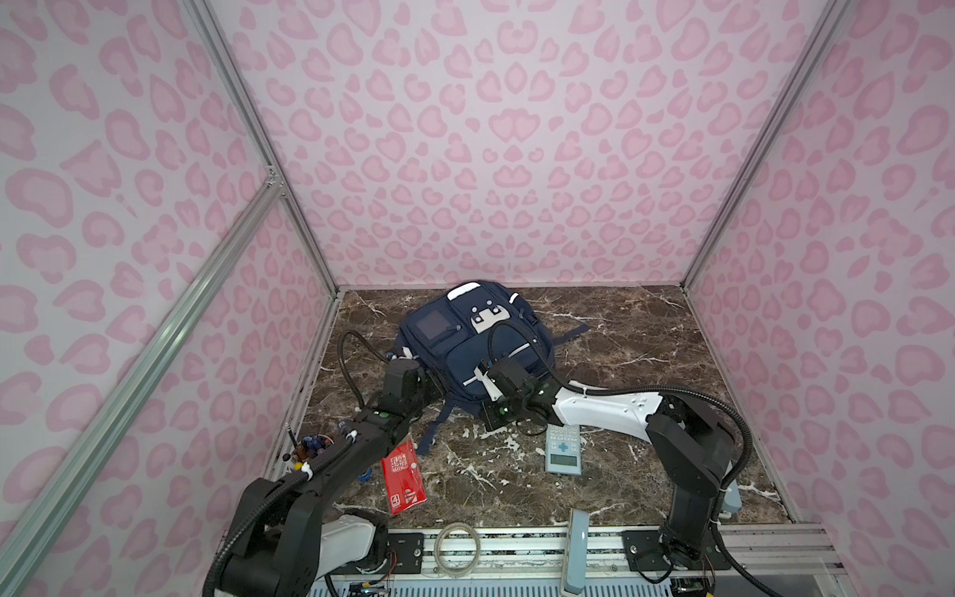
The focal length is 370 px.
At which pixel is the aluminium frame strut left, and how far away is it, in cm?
(176, 320), 63.9 cm
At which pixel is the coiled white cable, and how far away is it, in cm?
(436, 545), 73.9 cm
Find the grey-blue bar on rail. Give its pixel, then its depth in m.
(580, 519), 0.756 m
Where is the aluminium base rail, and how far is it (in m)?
(505, 551), 0.761 m
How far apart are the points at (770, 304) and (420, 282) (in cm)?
99.7
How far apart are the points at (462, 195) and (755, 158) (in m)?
0.736
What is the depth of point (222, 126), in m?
0.775
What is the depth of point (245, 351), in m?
0.856
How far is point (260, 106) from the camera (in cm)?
84.5
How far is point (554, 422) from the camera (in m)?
0.658
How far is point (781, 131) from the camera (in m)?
0.857
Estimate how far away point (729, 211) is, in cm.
102.5
